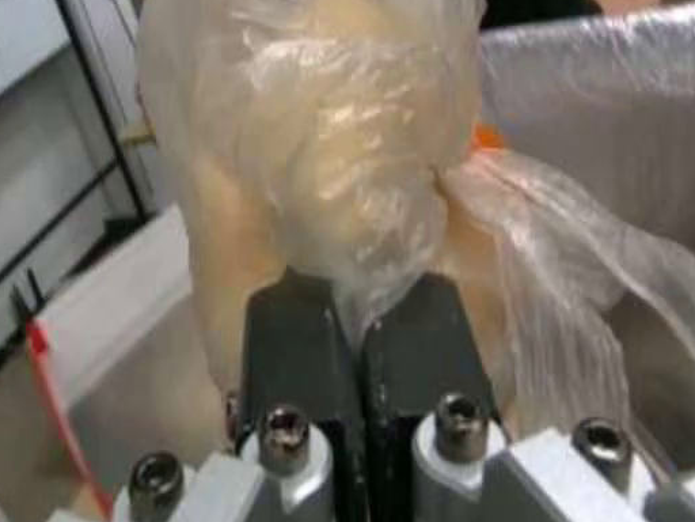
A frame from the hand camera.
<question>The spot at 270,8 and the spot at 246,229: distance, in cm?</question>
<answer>About 3.5 cm, straight-line.</answer>
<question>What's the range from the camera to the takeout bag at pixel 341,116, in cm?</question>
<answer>13.2 cm, roughly.</answer>
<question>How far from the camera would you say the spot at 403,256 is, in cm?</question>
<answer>Approximately 13.1 cm.</answer>
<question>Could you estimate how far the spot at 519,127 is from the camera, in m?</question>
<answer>0.340 m, roughly.</answer>
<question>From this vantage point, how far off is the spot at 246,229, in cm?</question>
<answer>The spot at 246,229 sits about 14.1 cm away.</answer>
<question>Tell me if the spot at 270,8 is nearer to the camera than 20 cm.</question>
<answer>yes</answer>
